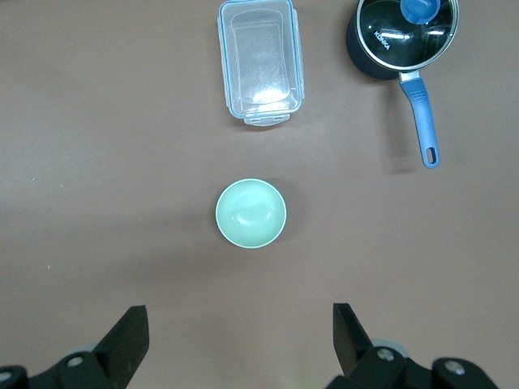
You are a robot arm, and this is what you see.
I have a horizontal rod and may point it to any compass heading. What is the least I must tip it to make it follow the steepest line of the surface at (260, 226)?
15°
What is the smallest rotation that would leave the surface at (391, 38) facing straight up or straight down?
6°
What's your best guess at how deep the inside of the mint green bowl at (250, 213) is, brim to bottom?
21 mm
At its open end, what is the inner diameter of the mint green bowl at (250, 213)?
126 mm
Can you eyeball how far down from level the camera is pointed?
84°
